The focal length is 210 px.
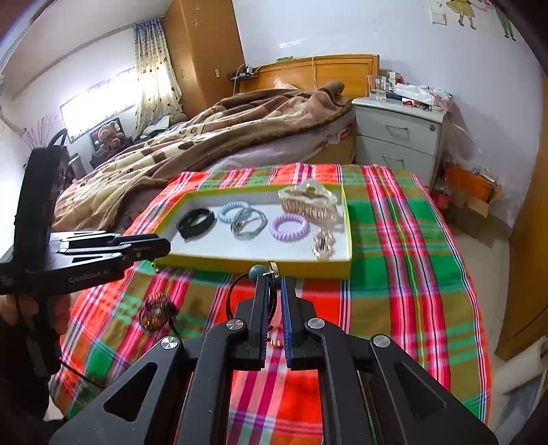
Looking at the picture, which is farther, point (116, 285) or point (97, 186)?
point (97, 186)

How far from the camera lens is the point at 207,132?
40.34 inches

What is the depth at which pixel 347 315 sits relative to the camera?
0.606 ft

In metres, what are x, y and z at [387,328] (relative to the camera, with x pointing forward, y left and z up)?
(0.165, -0.110, -0.095)

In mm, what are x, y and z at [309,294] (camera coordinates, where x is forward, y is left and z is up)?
(212, -39, -68)

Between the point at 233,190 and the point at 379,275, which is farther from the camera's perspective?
the point at 233,190

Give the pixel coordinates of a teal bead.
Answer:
[256,270]

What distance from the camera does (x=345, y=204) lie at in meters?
0.269

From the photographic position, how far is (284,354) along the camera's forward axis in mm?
169

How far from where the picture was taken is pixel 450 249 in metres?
0.208

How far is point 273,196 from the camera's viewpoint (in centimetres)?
34.0

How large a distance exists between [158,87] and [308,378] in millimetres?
2878

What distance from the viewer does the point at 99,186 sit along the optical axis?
834mm

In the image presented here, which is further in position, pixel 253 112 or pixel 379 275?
pixel 253 112

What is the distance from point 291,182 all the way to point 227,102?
128.4 centimetres

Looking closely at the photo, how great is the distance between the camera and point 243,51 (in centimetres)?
159.0

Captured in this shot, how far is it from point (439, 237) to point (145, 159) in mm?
1106

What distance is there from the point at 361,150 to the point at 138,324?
3.265 ft
